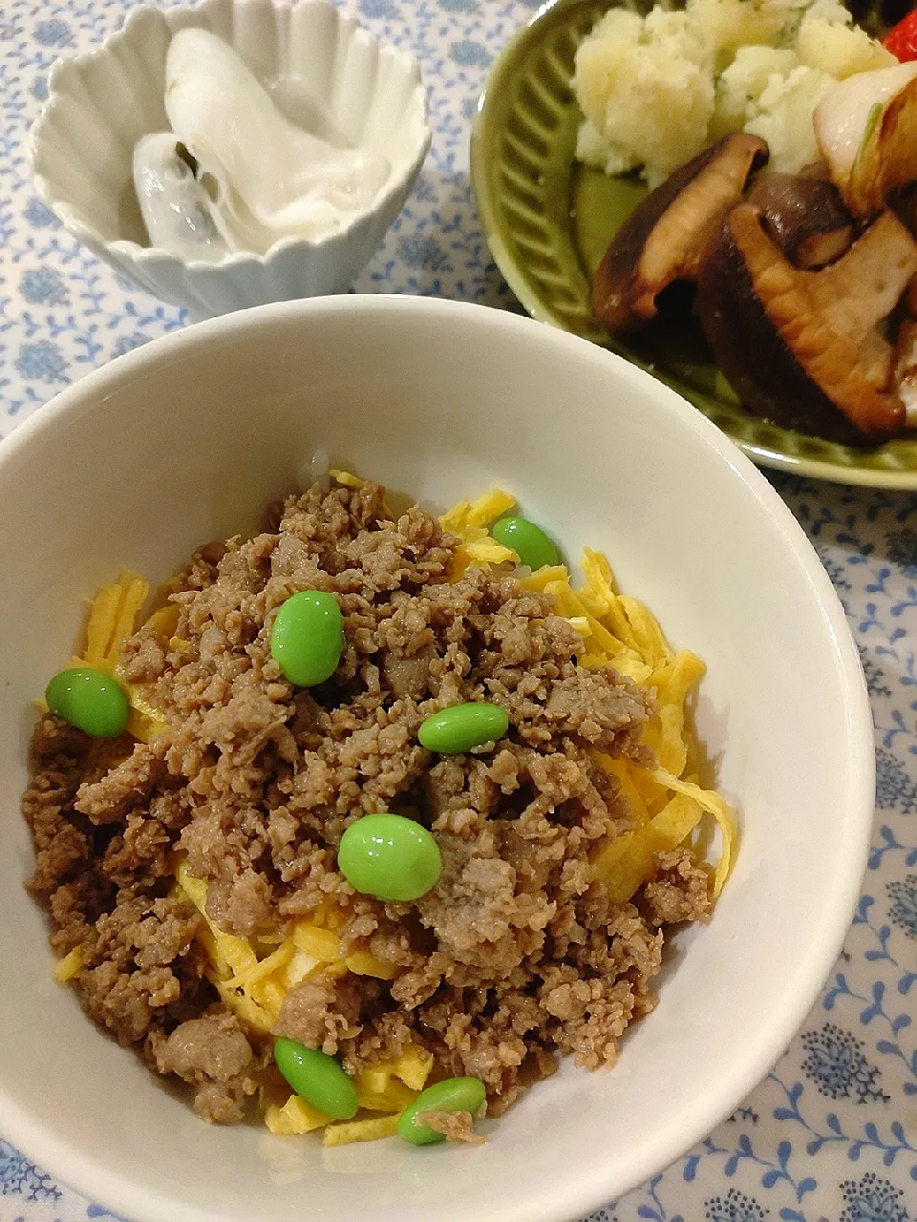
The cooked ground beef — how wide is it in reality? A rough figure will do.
approx. 0.09 m

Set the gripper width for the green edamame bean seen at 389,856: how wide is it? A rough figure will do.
approx. 0.01 m

